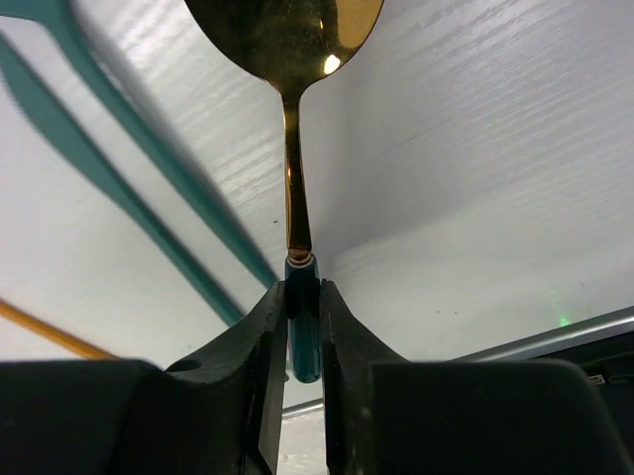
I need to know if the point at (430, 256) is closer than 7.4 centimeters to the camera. Nope.
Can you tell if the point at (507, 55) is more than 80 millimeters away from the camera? Yep.
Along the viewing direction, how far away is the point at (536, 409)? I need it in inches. 1.2 inches or so.
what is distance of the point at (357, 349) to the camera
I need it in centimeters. I'd say 8.3 centimeters.
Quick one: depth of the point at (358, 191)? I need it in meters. Somewhere near 0.141 meters.
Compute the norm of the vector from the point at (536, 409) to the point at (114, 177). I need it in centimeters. Approximately 15.0 centimeters.
